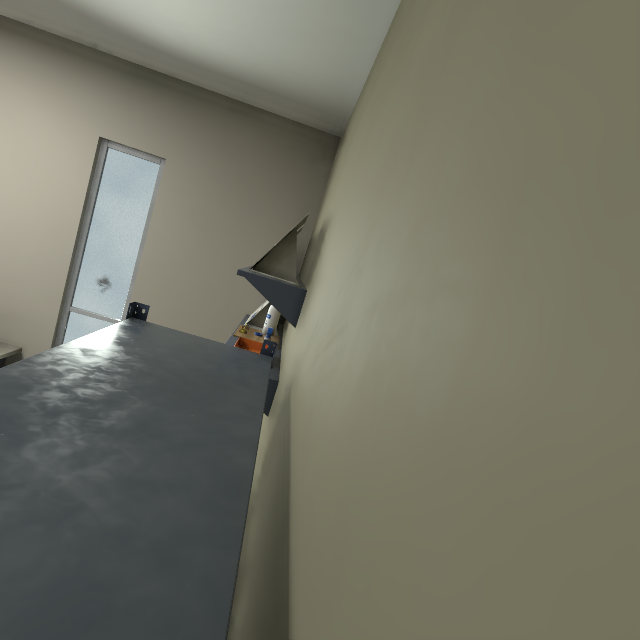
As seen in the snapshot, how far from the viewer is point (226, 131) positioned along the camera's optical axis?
243.0 centimetres

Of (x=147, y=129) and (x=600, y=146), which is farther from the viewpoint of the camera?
(x=147, y=129)

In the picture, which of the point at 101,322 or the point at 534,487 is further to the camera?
the point at 101,322

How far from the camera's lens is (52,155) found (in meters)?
2.377

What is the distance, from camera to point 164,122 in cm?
239.5

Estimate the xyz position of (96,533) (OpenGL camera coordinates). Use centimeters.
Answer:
(-19.8, -18.9, -35.3)

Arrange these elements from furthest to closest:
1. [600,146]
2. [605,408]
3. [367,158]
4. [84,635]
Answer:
[367,158]
[84,635]
[600,146]
[605,408]

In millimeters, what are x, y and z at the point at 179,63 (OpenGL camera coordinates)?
(-749, 1367, -2131)

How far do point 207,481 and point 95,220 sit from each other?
2.533 m

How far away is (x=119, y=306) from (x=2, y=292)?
67.8 centimetres

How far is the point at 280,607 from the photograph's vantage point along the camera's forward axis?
417mm

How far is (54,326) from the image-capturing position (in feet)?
8.304

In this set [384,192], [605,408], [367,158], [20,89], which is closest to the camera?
[605,408]

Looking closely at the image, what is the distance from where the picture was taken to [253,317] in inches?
88.61

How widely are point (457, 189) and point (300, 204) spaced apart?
235.6 cm

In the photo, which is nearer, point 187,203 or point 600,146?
point 600,146

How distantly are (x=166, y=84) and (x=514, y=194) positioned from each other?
2.734m

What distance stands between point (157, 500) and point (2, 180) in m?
2.797

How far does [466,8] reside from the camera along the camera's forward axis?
1.294ft

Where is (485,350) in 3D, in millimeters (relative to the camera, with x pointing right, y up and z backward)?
(75, -14, -180)

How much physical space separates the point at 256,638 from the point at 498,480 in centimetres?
50.0

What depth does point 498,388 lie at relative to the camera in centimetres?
16.3

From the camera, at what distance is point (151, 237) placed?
2.492 metres
